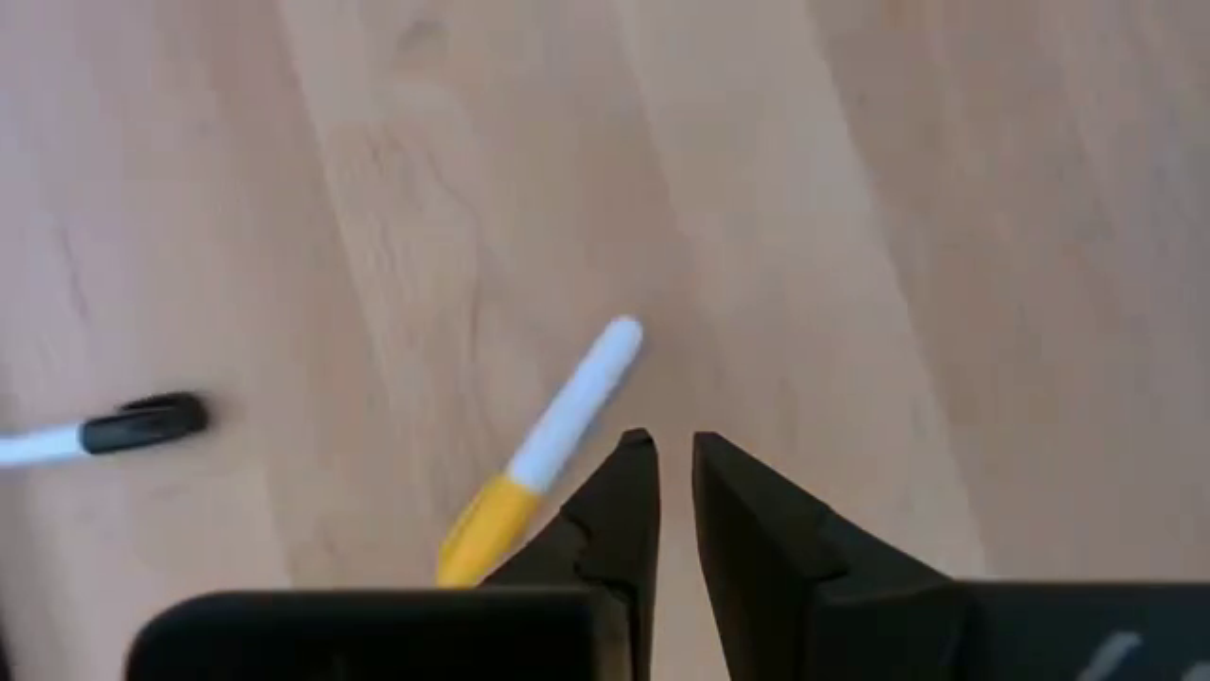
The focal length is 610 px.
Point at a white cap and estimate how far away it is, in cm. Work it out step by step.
Location: (543, 439)
Edges: (522, 484), (634, 321)
Span in the image = √((634 − 522)² + (484 − 321)²) = 198 px
Real span ≈ 5.4 cm
Distance from the camera = focal length × real span / span in the image = 610 × 5.4 / 198 = 16.6 cm
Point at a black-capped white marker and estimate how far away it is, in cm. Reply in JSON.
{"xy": [110, 430], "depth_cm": 18.9}
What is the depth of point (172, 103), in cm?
19.1
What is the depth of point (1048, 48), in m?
0.145
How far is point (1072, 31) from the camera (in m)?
0.144
